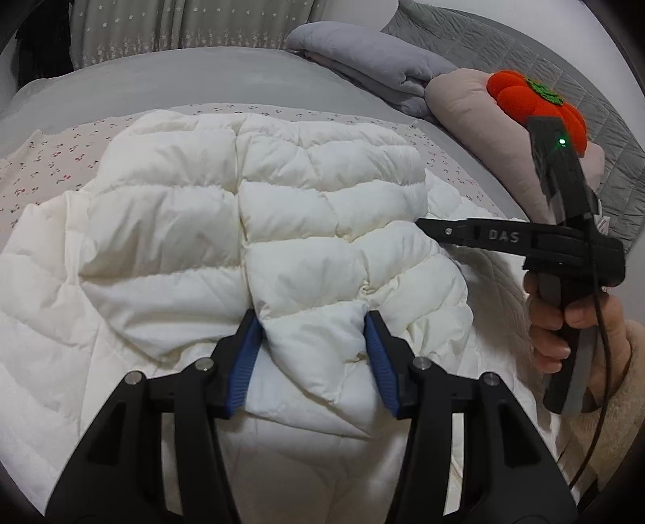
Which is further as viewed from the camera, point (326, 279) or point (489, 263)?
point (489, 263)

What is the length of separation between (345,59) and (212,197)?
868mm

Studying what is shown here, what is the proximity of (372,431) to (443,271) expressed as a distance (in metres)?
0.092

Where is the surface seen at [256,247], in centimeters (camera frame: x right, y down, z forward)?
(-2.4, -0.4, 10.4)

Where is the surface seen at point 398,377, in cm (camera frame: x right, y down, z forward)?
(2.8, 3.9, 7.1)

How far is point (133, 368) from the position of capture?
0.278ft

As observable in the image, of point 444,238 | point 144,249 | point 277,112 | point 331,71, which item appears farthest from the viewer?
point 331,71

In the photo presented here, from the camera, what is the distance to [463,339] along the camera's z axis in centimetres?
10.4

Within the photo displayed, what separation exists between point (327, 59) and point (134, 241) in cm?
103.7

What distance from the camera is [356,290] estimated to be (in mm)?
113

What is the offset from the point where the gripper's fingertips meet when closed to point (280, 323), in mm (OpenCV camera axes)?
(-12, -9, -36)

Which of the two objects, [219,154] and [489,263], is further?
[489,263]

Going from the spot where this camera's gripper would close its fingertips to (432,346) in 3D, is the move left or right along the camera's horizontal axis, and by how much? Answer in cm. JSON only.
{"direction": "right", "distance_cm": 5.7}

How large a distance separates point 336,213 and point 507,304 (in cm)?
18.5

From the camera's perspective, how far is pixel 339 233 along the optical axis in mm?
123

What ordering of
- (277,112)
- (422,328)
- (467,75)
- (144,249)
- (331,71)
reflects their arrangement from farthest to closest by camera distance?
(331,71)
(467,75)
(277,112)
(422,328)
(144,249)

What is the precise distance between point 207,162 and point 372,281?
0.099m

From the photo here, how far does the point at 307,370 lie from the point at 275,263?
4.5 centimetres

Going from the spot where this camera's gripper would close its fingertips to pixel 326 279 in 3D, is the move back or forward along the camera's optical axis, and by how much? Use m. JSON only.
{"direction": "back", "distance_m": 0.025}

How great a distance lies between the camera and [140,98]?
29.0 cm

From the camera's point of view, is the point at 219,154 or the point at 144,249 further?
the point at 219,154

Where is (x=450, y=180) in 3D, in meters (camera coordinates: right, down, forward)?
(0.225, -0.123, 0.345)

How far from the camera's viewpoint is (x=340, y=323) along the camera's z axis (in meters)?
0.099

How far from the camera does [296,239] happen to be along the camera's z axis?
111mm

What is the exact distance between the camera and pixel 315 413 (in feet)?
0.281

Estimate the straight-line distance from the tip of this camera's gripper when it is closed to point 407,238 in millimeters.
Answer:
70

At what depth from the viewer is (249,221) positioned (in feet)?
0.346
